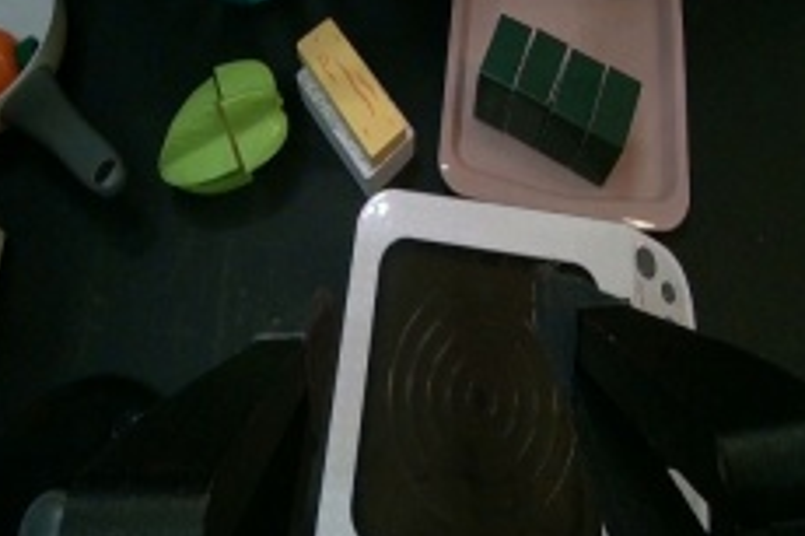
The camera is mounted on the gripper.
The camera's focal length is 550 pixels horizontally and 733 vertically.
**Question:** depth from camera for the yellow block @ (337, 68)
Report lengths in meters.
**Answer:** I'd say 0.306 meters.

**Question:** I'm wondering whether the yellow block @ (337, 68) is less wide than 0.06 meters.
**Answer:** yes

